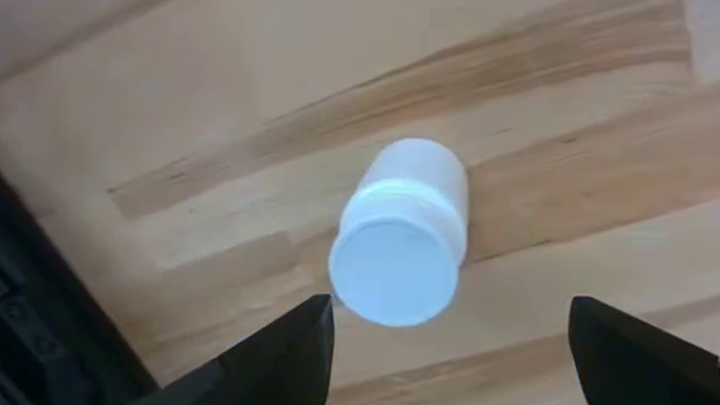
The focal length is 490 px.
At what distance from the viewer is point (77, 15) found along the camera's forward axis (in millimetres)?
206

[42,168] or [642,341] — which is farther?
[42,168]

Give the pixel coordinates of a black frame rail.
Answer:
(0,318)

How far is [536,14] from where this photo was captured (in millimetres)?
170

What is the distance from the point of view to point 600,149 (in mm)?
183

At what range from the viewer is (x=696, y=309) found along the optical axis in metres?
0.200

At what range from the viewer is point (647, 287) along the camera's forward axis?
200mm

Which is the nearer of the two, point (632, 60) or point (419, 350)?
point (632, 60)

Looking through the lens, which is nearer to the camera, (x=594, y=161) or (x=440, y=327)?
(x=594, y=161)

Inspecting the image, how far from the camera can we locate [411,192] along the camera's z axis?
0.150m

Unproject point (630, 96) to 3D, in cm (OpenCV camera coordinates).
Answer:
(10.1, -4.0, 17.4)

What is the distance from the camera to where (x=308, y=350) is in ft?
0.280

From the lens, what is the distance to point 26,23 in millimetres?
211

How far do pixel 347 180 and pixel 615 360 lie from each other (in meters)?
0.144

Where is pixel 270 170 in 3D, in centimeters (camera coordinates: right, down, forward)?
(-3.8, -1.4, 21.5)

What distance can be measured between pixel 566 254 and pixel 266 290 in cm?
14.2

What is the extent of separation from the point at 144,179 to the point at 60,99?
1.80 inches

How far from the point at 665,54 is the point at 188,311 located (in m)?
0.243
